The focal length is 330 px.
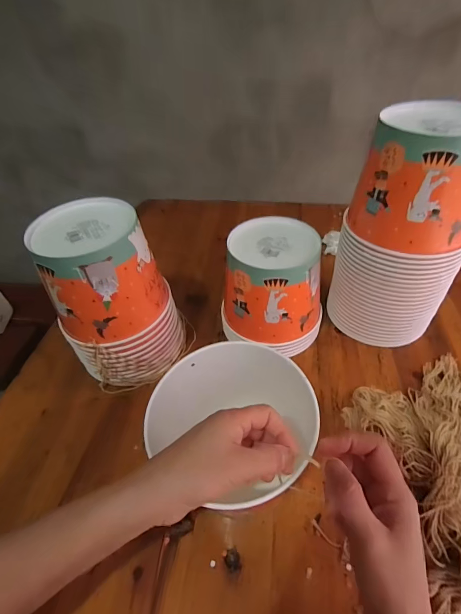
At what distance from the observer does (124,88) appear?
744mm

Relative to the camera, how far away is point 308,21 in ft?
2.004

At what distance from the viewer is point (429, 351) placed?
1.680 ft

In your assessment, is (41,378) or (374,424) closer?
(374,424)

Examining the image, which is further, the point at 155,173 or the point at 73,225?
the point at 155,173

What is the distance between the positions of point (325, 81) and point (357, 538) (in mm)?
766

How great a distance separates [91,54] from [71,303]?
62.4 cm

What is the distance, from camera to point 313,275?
447 mm

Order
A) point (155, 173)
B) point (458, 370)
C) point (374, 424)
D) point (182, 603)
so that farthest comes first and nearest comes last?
point (155, 173) → point (458, 370) → point (374, 424) → point (182, 603)

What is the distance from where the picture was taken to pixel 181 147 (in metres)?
0.811

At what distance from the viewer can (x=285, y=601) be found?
320 mm

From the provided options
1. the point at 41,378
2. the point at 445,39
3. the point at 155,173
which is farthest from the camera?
the point at 155,173

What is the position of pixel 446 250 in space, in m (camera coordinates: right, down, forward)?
(0.263, -0.069, 0.400)

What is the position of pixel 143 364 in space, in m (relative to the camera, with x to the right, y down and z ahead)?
(-0.128, 0.085, 0.481)

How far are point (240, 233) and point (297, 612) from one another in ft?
1.433

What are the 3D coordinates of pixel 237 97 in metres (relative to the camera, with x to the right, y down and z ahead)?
(0.016, -0.462, 0.724)

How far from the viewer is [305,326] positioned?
49.9 cm

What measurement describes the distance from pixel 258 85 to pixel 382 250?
0.503 m

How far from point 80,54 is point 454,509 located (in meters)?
0.986

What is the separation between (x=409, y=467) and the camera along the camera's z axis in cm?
36.4

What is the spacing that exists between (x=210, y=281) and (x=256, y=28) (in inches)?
19.55

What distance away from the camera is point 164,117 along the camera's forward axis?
777 millimetres

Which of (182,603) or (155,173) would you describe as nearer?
(182,603)
